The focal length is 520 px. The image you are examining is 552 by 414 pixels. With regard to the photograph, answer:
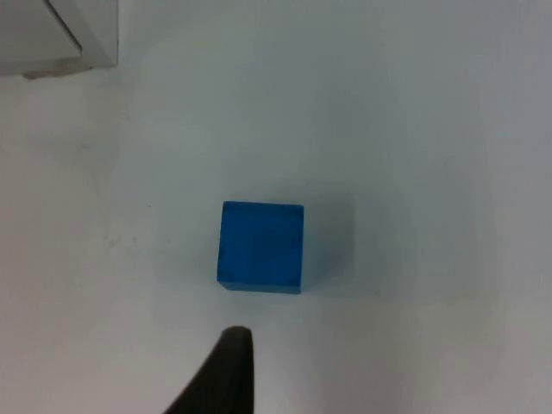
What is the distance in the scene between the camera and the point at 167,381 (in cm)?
34.5

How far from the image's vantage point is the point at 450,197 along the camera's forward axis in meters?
0.37

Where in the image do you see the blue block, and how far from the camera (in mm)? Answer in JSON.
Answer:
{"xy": [261, 245], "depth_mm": 312}

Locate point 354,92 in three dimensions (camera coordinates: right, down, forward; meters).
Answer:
(0.059, -0.096, 0.392)

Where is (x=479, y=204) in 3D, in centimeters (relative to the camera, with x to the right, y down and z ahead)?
(14.0, -1.2, 36.4)

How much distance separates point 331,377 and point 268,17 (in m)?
0.27

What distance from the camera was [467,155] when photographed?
14.72 inches

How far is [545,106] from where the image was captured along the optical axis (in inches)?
14.98

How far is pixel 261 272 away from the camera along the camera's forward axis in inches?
12.16

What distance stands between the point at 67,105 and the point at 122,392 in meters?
0.21

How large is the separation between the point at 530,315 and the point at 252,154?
21.6cm

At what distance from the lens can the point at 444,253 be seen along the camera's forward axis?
0.36 meters

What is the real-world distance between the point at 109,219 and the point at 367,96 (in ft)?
0.68

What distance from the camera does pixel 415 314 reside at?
34.7 cm

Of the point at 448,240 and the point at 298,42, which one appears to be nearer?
the point at 448,240

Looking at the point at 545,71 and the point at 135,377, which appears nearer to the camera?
the point at 135,377

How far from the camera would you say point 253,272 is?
12.18 inches

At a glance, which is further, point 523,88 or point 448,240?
point 523,88
